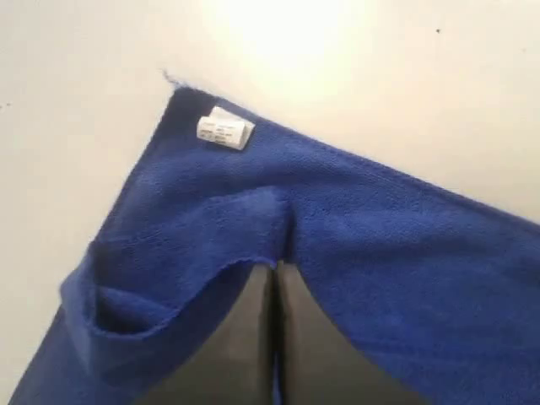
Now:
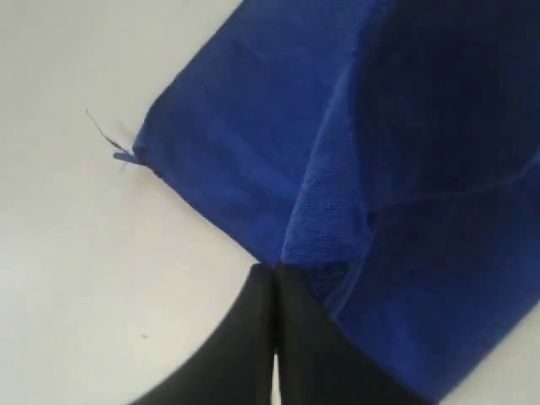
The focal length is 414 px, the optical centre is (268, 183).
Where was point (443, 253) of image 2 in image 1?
out of view
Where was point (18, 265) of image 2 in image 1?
out of view
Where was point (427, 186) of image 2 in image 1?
out of view
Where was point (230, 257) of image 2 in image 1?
out of view
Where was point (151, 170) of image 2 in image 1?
out of view
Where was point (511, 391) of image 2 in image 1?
out of view
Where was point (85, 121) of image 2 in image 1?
out of view
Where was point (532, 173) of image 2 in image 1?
out of view
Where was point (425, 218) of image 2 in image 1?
out of view
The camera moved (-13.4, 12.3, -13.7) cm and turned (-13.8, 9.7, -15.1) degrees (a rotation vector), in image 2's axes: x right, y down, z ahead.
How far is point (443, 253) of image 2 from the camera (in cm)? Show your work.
Same point in image 1: out of view, so can't triangulate
Depth by eye ≈ 31.4 cm
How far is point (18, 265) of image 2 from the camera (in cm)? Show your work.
Same point in image 1: out of view, so can't triangulate
Depth by eye ≈ 33.9 cm
